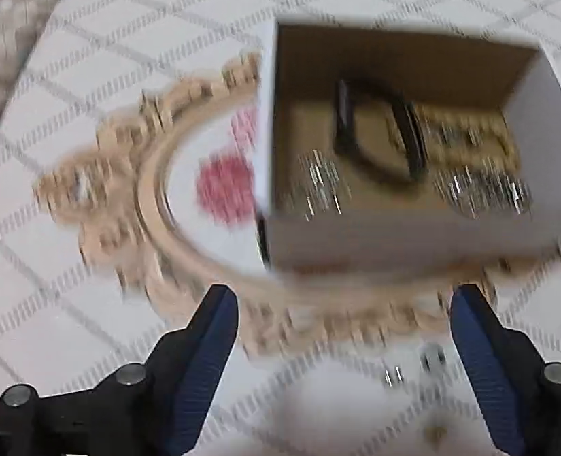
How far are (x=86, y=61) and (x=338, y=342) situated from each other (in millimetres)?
272

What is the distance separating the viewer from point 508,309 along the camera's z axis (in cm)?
21.6

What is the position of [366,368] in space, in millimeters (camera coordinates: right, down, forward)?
(43, 74, 206)

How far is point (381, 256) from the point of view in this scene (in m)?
0.216

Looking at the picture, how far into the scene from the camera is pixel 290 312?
21.8 cm

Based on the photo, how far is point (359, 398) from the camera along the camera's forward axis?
200mm

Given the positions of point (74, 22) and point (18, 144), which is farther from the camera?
point (74, 22)

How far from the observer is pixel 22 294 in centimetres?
21.7

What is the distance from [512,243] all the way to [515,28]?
23.8cm

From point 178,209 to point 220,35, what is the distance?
0.479ft

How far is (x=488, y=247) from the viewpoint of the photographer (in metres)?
0.210

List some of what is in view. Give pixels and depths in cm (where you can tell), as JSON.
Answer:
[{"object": "box", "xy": [406, 243], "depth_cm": 19.8}, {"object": "small black ring", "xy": [432, 358]}, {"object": "black band", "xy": [372, 133]}]

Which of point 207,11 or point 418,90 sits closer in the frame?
point 418,90

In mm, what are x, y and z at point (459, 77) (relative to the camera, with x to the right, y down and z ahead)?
(114, -97, 239)

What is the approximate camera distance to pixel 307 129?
0.258 meters

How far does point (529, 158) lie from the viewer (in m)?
0.235

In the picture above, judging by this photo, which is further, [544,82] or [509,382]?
[544,82]

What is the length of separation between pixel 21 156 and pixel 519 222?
1.021ft
